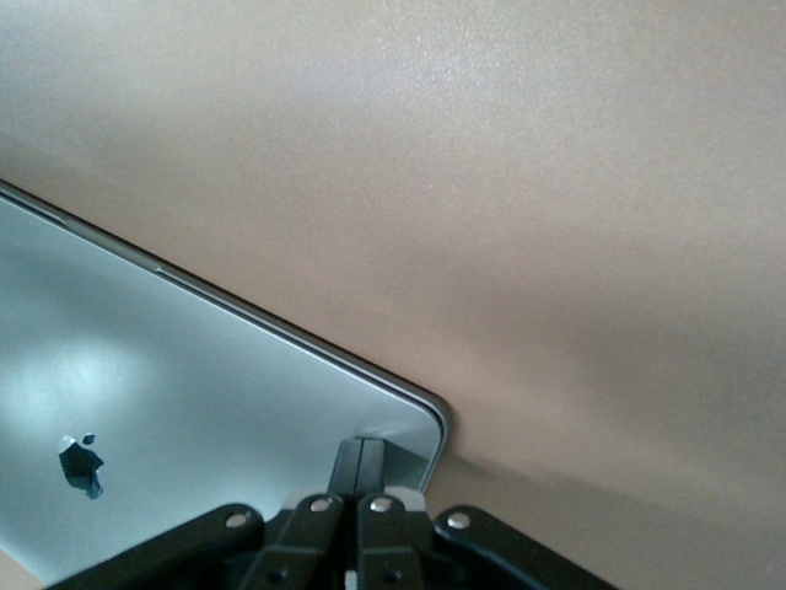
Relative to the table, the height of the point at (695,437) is 0.0 centimetres.
